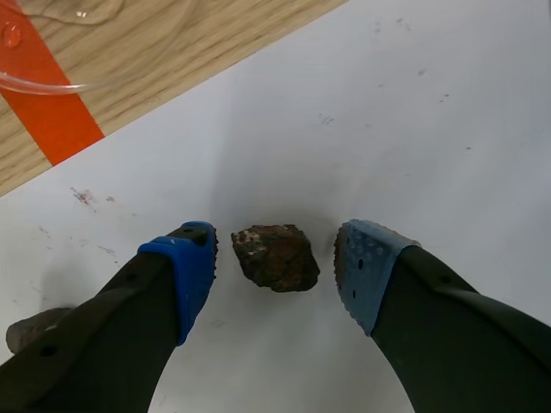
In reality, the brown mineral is 0.022 m wide.
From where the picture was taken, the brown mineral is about 0.114 m away.
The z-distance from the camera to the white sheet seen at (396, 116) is 0.105 m.
